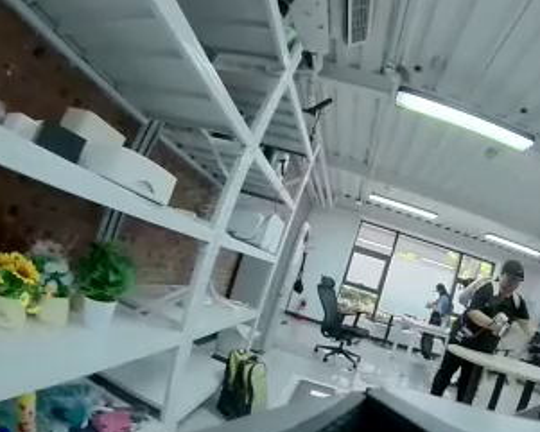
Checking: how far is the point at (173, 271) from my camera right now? 203.6 cm
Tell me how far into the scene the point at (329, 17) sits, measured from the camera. 173.9 cm
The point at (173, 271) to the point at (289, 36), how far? 167.5 cm
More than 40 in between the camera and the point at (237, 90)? yes
